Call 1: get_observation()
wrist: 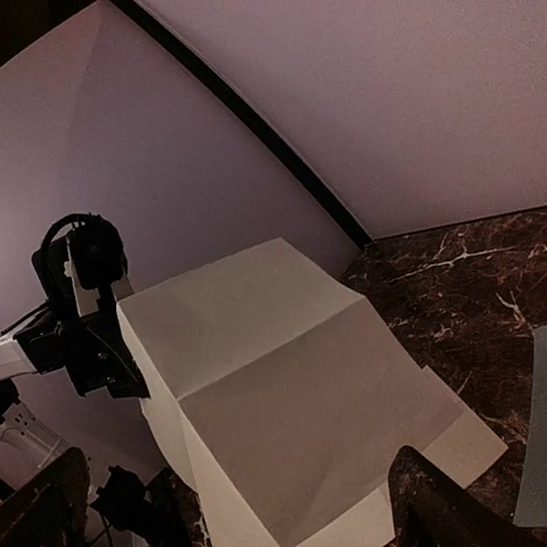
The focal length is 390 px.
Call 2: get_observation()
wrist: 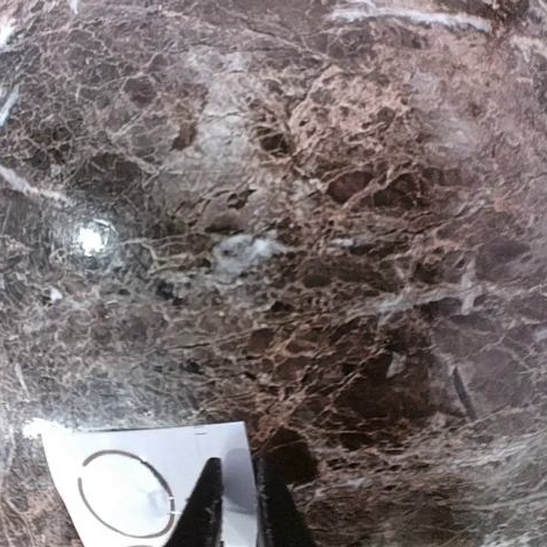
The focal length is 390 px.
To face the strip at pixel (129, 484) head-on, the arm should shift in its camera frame down.
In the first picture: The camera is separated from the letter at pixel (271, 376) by 19.8 cm.
